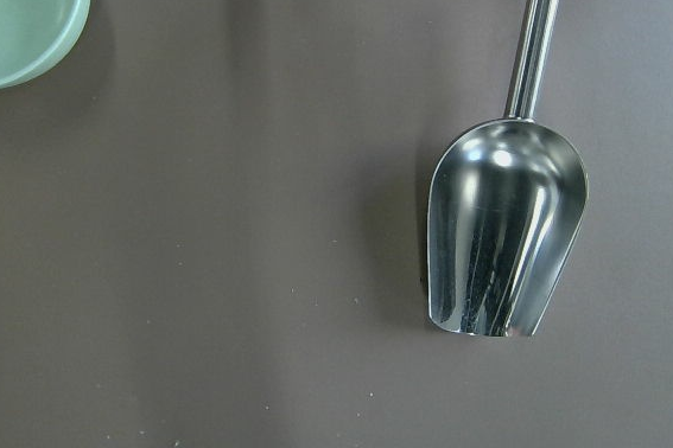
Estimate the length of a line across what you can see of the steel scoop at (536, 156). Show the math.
Real span ~ 7.8 cm
Edge pixels: (459, 137), (583, 168)
Apparent span = sqrt((583 - 459)**2 + (168 - 137)**2) = 128 px
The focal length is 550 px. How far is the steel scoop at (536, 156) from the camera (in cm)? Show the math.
Distance from the camera = focal length * real span / apparent span = 550 * 7.8 / 128 = 33.5 cm
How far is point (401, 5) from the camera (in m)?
0.38
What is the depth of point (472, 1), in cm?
37.7
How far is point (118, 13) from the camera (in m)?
0.37
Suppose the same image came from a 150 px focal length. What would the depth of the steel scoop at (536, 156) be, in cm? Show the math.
Distance from the camera = focal length * real span / apparent span = 150 * 7.8 / 128 = 9.1 cm
